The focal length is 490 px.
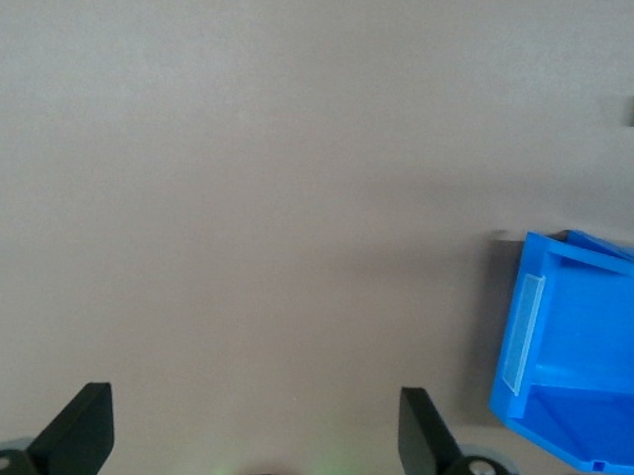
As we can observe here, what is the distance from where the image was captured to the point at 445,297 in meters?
0.64

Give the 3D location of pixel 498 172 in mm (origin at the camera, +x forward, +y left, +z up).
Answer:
(603, -219, 78)

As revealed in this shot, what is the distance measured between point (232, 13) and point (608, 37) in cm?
43.2

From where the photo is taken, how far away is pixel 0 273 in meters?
0.62

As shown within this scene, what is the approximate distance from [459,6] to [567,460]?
0.53m

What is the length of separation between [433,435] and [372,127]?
1.636 ft

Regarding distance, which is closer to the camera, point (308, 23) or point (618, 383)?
point (308, 23)

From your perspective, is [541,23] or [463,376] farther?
[463,376]

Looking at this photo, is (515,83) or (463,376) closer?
(515,83)

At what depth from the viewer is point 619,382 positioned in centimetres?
67.6

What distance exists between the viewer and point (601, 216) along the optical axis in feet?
2.04

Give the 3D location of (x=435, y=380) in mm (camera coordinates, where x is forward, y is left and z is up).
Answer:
(666, -159, -192)

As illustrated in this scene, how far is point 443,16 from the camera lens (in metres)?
0.56

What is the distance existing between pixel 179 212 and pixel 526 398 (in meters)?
0.48

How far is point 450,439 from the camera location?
122 millimetres

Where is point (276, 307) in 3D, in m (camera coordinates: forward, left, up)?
(0.637, 0.054, -0.091)

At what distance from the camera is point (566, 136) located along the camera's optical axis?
1.958 feet

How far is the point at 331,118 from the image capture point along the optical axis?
1.912 ft

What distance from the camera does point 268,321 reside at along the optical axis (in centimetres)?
64.1

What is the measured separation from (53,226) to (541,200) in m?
0.61

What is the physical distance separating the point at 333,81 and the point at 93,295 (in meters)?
0.41
